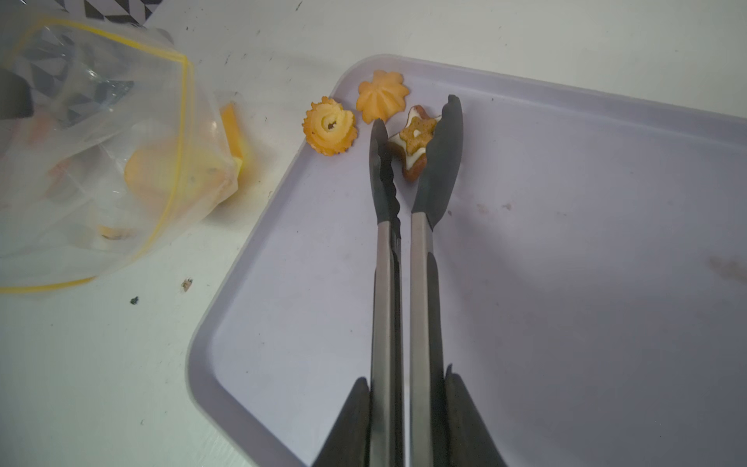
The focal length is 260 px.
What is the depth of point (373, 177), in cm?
14.5
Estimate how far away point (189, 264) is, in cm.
21.6
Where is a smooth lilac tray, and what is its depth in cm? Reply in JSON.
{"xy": [590, 237], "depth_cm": 15.1}
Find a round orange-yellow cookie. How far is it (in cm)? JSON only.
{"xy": [330, 132], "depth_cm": 20.7}
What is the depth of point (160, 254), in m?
0.227
